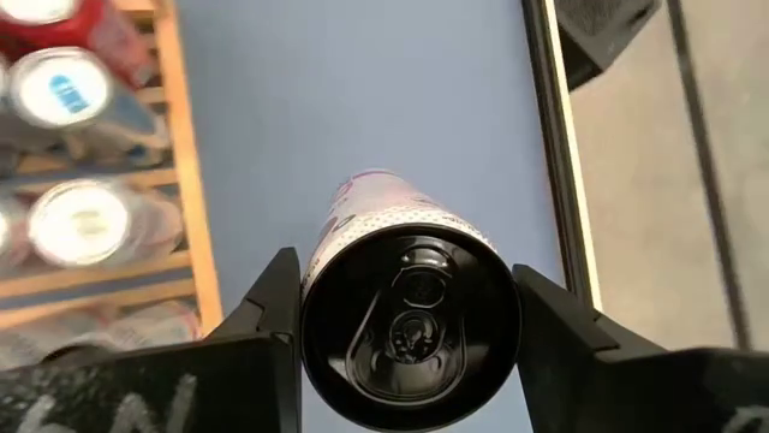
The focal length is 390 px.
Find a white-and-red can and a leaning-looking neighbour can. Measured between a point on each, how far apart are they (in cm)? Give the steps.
White-and-red can: at (87, 24), depth ≈ 27.1 cm
Leaning-looking neighbour can: at (67, 96), depth ≈ 25.0 cm
Difference across the image ≈ 5.7 cm
Depth difference = 27.1 - 25.0 = 2.1 cm
Total distance = √(difference across the image² + depth difference²) = √(5.7² + 2.1²) = 6.1 cm
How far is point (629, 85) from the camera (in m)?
1.60
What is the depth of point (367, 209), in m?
0.10
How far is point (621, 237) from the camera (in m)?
1.50
